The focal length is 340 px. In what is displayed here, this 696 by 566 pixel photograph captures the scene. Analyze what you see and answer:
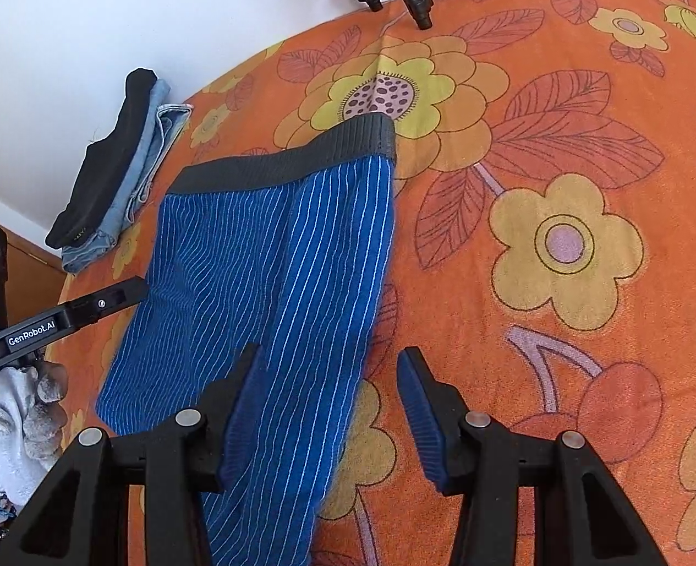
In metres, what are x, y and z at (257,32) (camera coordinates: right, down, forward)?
(-0.105, -0.299, 0.315)

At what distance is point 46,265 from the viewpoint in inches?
47.89

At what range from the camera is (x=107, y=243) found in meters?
0.319

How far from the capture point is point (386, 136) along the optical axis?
0.514 feet

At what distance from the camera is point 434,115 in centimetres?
17.5

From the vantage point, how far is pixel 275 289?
0.162 m

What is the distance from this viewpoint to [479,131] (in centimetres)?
15.6

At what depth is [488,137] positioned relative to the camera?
15.3 cm

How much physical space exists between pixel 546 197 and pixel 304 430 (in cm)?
14.3

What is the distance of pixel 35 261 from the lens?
45.54 inches

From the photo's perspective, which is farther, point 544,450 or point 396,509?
point 396,509

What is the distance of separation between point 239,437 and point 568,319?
0.118 meters

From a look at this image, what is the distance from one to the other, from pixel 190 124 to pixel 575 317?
1.424 feet

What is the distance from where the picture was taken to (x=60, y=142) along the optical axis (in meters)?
0.503

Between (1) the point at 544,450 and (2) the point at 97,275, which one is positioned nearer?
(1) the point at 544,450

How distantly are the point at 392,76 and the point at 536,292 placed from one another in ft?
0.578

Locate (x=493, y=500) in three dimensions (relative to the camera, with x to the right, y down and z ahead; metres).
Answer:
(0.029, 0.042, 0.052)

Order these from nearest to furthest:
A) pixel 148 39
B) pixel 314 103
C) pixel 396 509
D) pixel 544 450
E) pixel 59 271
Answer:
pixel 544 450, pixel 396 509, pixel 314 103, pixel 148 39, pixel 59 271

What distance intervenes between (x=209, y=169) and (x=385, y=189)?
0.146m

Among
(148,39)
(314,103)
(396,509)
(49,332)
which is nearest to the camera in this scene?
(396,509)

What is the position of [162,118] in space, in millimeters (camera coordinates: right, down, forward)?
(-243, -216, 361)

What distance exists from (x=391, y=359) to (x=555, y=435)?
0.074 m

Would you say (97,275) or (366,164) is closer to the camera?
(366,164)
